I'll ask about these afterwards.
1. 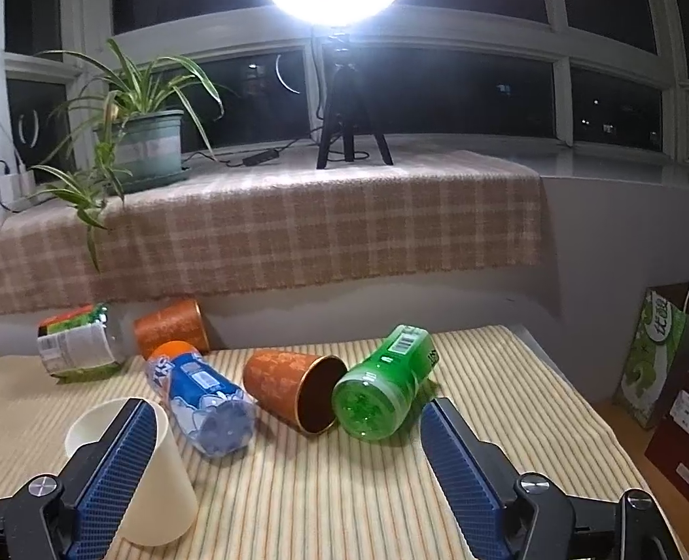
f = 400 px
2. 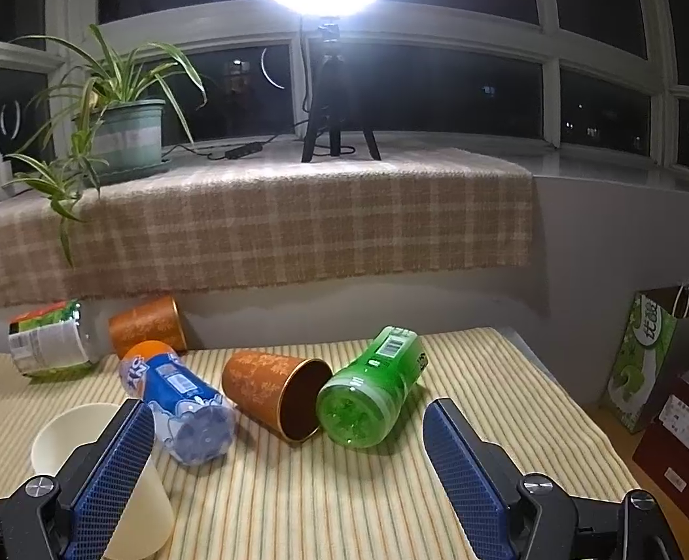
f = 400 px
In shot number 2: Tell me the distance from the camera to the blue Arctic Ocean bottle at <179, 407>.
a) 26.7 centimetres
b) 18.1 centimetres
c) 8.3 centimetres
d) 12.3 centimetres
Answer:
a) 26.7 centimetres
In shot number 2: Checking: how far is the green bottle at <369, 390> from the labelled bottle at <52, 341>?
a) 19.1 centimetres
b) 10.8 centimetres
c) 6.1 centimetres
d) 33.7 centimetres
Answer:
d) 33.7 centimetres
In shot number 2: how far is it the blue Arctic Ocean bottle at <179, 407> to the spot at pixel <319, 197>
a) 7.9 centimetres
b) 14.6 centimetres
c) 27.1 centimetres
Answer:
c) 27.1 centimetres
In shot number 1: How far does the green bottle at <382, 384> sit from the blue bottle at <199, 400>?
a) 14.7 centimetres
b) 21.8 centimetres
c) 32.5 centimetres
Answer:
a) 14.7 centimetres
